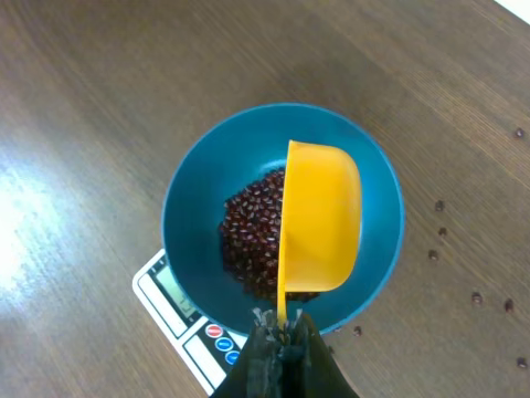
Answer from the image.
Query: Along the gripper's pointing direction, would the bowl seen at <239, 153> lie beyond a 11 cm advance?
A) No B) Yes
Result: B
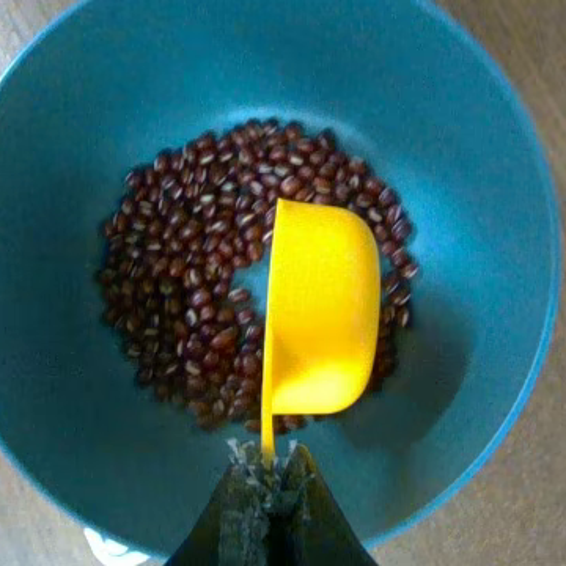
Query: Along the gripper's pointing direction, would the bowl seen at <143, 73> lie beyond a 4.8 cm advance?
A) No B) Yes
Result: B
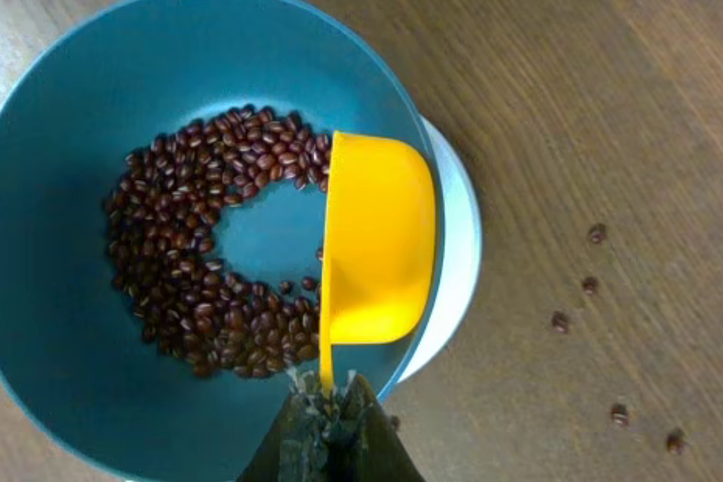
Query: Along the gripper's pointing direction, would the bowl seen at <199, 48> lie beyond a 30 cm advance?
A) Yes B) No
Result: B
